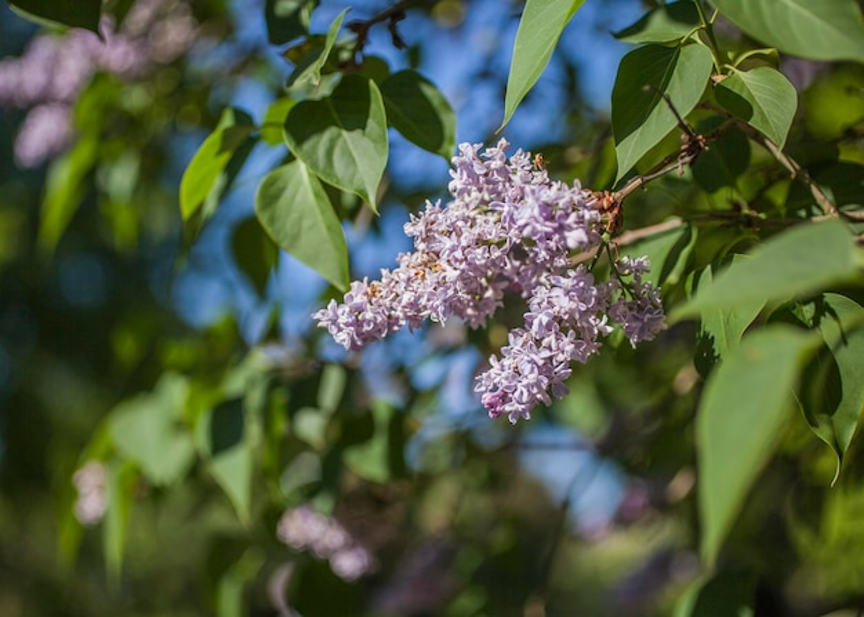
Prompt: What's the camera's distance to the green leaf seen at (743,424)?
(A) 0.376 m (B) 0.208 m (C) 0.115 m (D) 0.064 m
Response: (A)

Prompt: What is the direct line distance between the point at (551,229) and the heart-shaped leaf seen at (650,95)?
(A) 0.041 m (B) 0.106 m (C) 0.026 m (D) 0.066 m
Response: (D)

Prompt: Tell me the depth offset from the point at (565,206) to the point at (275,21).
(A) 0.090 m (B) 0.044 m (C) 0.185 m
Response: (C)

